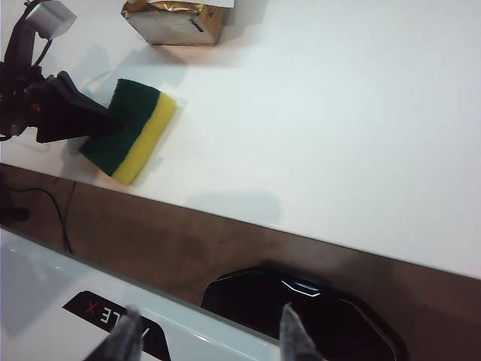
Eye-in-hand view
<question>To centre the gold tissue pack in the photo, should the gold tissue pack be slid right or left, as seen from the camera?</question>
<answer>right</answer>
<question>Suppose the gold tissue pack stays put and the gripper edges left from the camera's view. Does the gap between them shrink?</question>
<answer>yes</answer>
<question>If a marble started at the sponge and rolled straight toward the left edge of the photo, would it cross the photo's centre line?</question>
<answer>no</answer>
<question>Which side of the sponge do I nudge, right or left, so it ends up closer to the middle of the image?</question>
<answer>left</answer>
